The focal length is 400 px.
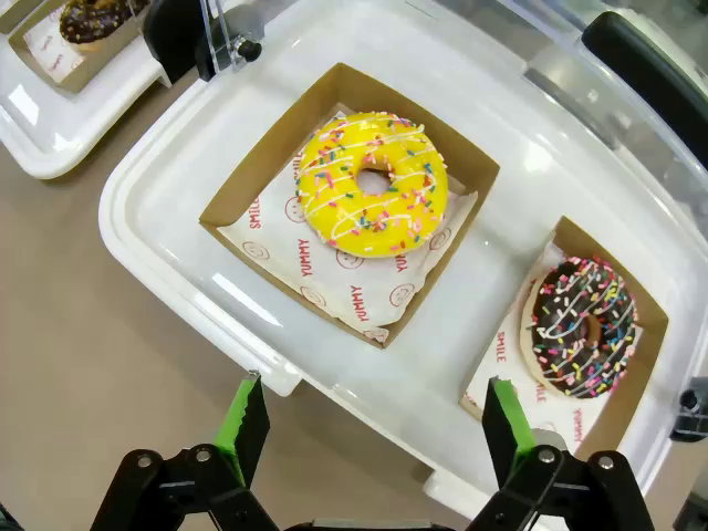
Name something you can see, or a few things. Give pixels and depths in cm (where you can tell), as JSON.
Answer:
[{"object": "chocolate sprinkled donut", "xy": [583, 326], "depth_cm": 22.6}, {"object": "yellow sprinkled donut", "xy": [372, 184]}]

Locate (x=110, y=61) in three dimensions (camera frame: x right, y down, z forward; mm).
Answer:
(-204, -177, 256)

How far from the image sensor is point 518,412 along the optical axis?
0.355 ft

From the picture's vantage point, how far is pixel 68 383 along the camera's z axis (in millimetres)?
225

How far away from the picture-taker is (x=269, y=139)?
0.234 m

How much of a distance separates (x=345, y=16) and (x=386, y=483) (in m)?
0.356

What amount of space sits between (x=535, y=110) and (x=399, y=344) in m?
0.221

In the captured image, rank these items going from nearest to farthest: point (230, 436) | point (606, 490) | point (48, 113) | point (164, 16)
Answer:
point (606, 490), point (230, 436), point (164, 16), point (48, 113)

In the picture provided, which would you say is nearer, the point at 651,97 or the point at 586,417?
the point at 651,97

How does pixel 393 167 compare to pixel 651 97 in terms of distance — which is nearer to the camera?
pixel 651 97

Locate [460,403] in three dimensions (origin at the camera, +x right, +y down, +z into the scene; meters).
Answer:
(0.067, 0.082, 0.240)

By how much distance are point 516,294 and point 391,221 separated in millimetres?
100

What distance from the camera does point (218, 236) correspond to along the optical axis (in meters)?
0.221

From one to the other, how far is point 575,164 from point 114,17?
405 millimetres

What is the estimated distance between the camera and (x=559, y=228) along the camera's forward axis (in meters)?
0.251

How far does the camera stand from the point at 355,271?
0.829 ft

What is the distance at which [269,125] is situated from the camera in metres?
0.263

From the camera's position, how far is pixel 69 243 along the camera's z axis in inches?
9.46
